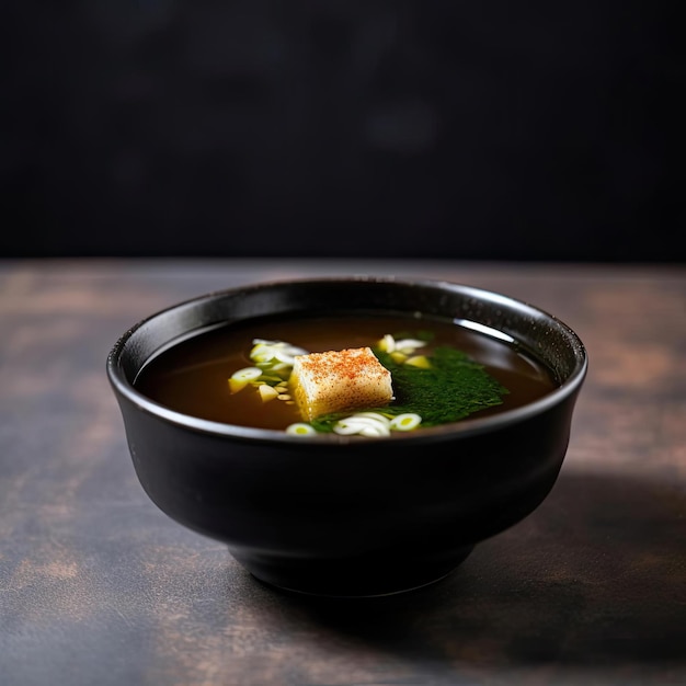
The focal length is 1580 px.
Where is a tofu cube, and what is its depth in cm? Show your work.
Location: (340, 381)
Edges: (292, 385), (390, 378)
Size in pixels = √((390 − 292)² + (385 − 378)²) = 98 px
Real size ≈ 2.8 cm
Depth = focal length × real size ÷ size in pixels = 1580 × 2.8 ÷ 98 = 45.1 cm
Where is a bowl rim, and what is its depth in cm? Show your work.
Location: (340, 439)
Edges: (106, 374), (586, 364)
Size in pixels = √((586 − 106)² + (374 − 364)²) = 480 px
Real size ≈ 12.2 cm
Depth = focal length × real size ÷ size in pixels = 1580 × 12.2 ÷ 480 = 40.2 cm
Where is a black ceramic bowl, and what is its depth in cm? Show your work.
Location: (351, 478)
Edges: (134, 458), (568, 442)
Size in pixels = √((568 − 134)² + (458 − 442)²) = 434 px
Real size ≈ 11.2 cm
Depth = focal length × real size ÷ size in pixels = 1580 × 11.2 ÷ 434 = 40.8 cm
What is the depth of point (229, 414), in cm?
44.4
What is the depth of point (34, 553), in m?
0.472
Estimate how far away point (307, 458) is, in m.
0.390
